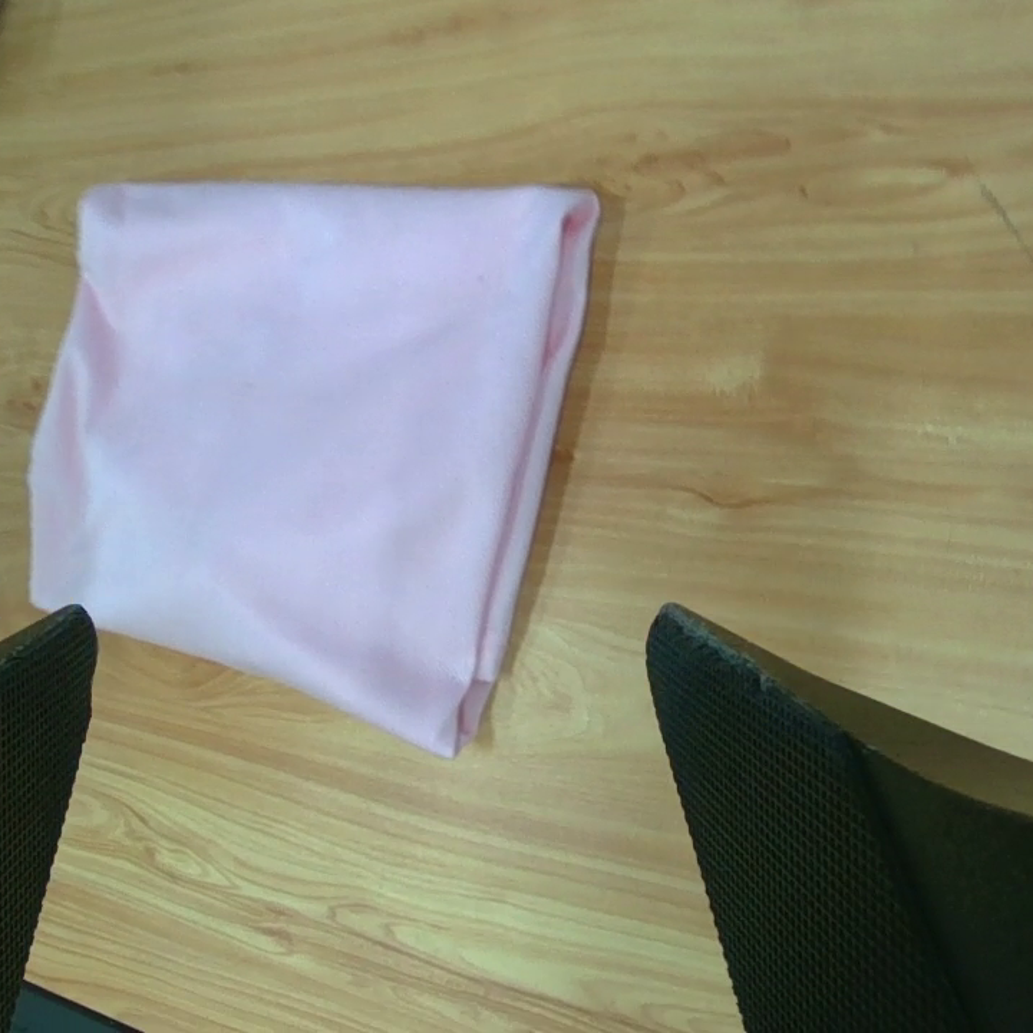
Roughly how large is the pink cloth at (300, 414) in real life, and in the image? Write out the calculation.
True size: about 19.8 cm
Endpoints: (249, 672), (347, 187)
Size in the image = sqrt((347 - 249)^2 + (672 - 187)^2) = 495 px
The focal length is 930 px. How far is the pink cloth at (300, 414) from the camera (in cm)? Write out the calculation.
Depth = focal length * true size / size in the image = 930 * 19.8 / 495 = 37.2 cm
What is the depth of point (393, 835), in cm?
35.5
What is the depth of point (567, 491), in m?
0.343
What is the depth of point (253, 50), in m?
0.434
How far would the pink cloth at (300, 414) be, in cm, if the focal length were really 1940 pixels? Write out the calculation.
Depth = focal length * true size / size in the image = 1940 * 19.8 / 495 = 77.6 cm
